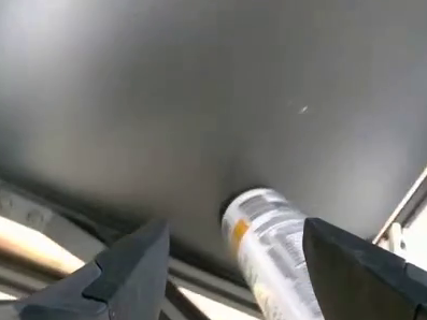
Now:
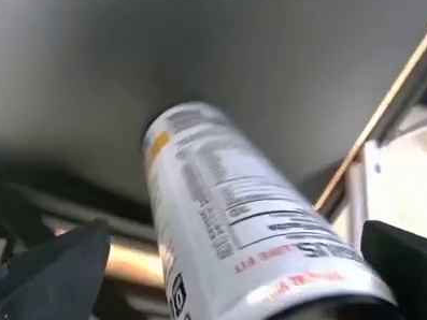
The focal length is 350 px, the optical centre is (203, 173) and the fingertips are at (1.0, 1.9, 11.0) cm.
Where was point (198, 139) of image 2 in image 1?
[272, 225]
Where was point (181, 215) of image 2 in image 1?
[278, 288]
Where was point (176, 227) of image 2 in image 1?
[278, 297]
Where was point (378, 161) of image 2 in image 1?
[402, 237]
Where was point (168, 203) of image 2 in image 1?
[264, 279]
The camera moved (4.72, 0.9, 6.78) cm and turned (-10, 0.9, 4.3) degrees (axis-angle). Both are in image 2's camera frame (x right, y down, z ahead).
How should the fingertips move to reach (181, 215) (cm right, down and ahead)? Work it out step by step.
Same point in image 1: (278, 288)
Lens distortion: small
Corrected for the turn = (278, 288) rotated by (10, -0.9, -4.3) degrees = (275, 218)
Parallax in x = 275 - 181 = 94 px
Pixels from centre = 275 - 203 = 72 px
Depth = (focal length * move right - pixels from centre * move ahead) / parallax = (350 * 4.72 - 72 * 6.78) / 94 = (1652 - 488.16) / 94 = 1163.84 / 94 = 12.4 cm
Right of the camera = (x - centre x) * depth / focal length = (181 - 203) * 12.4 / 350 = -0.8 cm
Down from the camera = (y - centre y) * depth / focal length = (215 - 173) * 12.4 / 350 = 1.5 cm
From the fingertips = (right, down, depth) - fingertips = (-0.8, 1.5, 12.4) - (1.0, 1.9, 11.0) = (-1.8, -0.4, 1.4) cm
Between the fingers? maybe
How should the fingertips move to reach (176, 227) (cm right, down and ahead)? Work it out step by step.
Same point in image 1: (278, 297)
Lens distortion: small
Corrected for the turn = (278, 297) rotated by (10, -0.9, -4.3) degrees = (276, 226)
Parallax in x = 276 - 176 = 100 px
Pixels from centre = 276 - 203 = 73 px
Depth = (focal length * move right - pixels from centre * move ahead) / parallax = (350 * 4.72 - 73 * 6.78) / 100 = (1652 - 494.94) / 100 = 1157.06 / 100 = 11.6 cm
Right of the camera = (x - centre x) * depth / focal length = (176 - 203) * 11.6 / 350 = -0.9 cm
Down from the camera = (y - centre y) * depth / focal length = (227 - 173) * 11.6 / 350 = 1.8 cm
From the fingertips = (right, down, depth) - fingertips = (-0.9, 1.8, 11.6) - (1.0, 1.9, 11.0) = (-1.9, -0.1, 0.6) cm
Between the fingers? maybe
